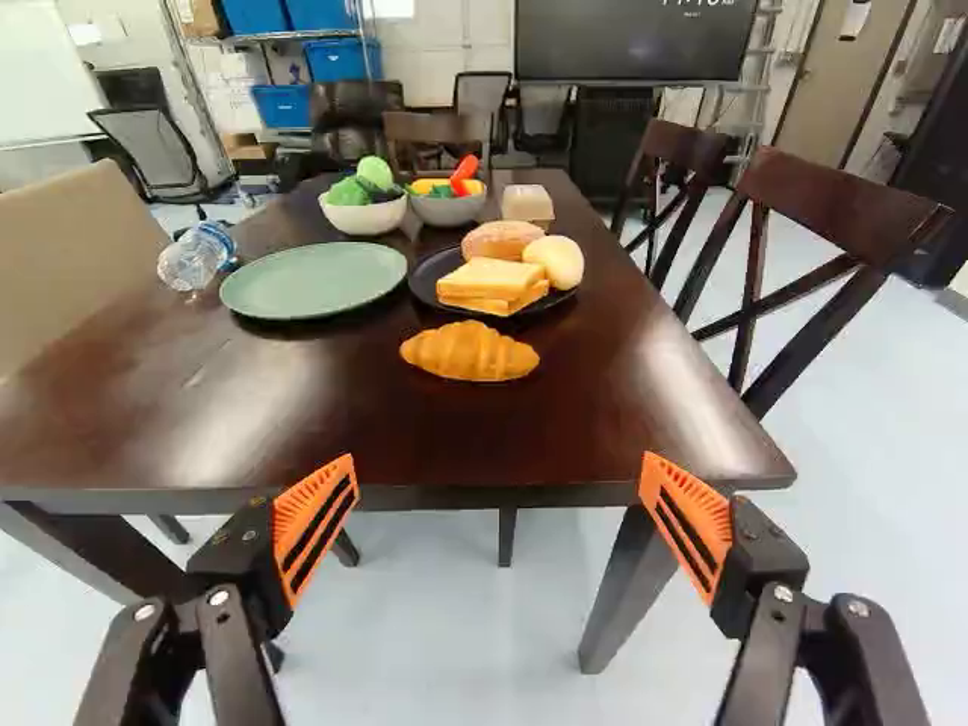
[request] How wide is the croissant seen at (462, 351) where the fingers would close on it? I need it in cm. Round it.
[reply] The breadth of the croissant seen at (462, 351) is about 6 centimetres.
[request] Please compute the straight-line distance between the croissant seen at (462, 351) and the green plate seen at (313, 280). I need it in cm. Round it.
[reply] The actual distance between the croissant seen at (462, 351) and the green plate seen at (313, 280) is close to 32 centimetres.
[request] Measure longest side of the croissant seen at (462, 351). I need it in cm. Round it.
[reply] The actual length of the croissant seen at (462, 351) is close to 14 centimetres.
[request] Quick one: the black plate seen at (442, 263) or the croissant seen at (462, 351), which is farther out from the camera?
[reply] Checking the croissant seen at (462, 351) against the black plate seen at (442, 263), the farther from the camera turns out to be the black plate.
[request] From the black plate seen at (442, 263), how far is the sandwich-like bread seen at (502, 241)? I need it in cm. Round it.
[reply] The black plate seen at (442, 263) and the sandwich-like bread seen at (502, 241) are 10 centimetres apart.
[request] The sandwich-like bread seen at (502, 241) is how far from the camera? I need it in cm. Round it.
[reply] The camera is separated from the sandwich-like bread seen at (502, 241) by 55 centimetres.
